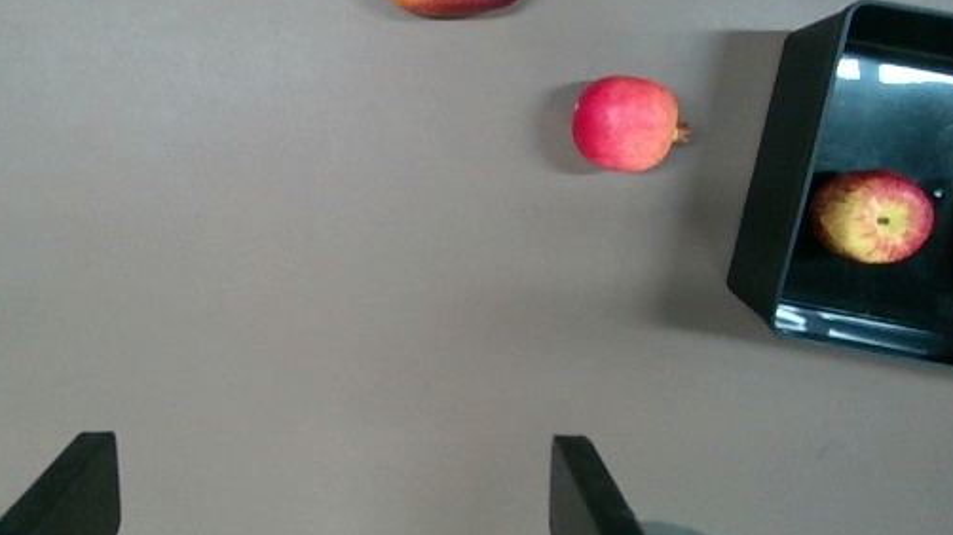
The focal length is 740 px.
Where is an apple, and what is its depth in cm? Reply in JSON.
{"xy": [874, 217], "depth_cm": 54.1}
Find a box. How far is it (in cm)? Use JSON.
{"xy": [767, 209], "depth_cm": 56.5}
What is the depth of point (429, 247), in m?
0.633
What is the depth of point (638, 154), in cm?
54.7
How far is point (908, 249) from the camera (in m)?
0.544
